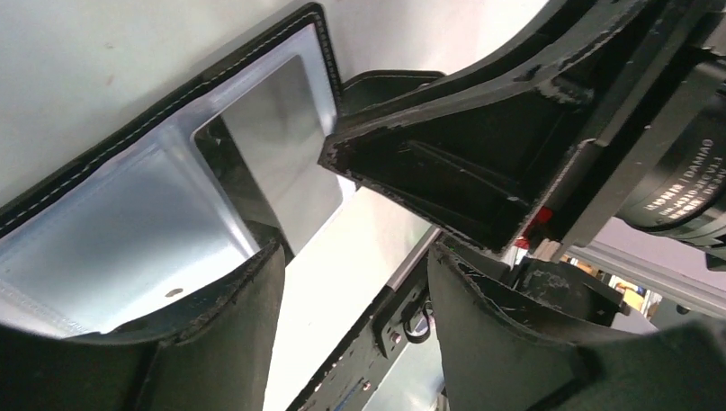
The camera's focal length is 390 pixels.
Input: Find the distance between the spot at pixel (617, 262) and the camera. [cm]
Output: About 60.9 cm.
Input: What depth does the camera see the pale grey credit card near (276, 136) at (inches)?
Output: Around 6.0 in.
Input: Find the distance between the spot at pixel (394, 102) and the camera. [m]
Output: Roughly 0.162 m.
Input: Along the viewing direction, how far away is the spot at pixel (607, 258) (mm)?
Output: It's about 615 mm away.
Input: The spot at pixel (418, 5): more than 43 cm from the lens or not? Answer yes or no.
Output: no
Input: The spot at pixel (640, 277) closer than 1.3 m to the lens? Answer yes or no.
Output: yes
